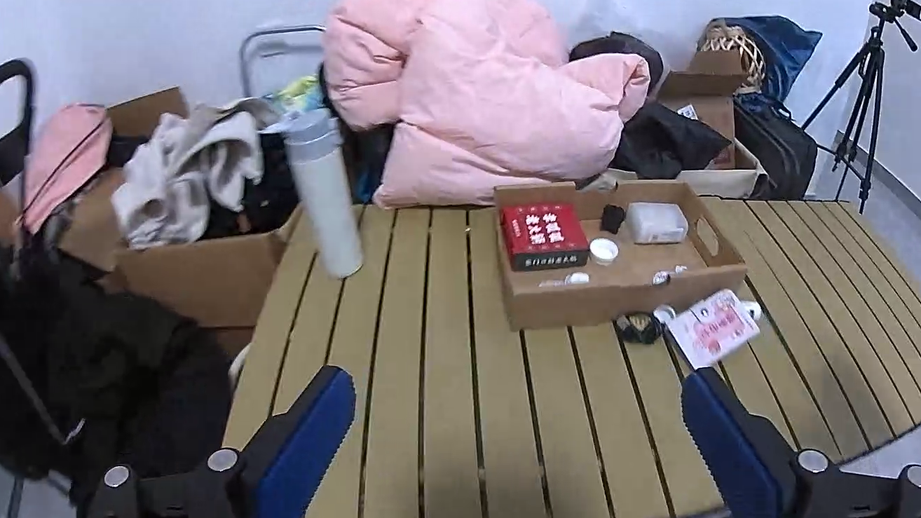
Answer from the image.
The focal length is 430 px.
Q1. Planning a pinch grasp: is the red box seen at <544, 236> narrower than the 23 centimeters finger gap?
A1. yes

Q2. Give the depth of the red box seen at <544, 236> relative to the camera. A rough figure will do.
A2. 58 centimeters

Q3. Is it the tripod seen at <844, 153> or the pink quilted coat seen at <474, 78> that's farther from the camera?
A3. the tripod

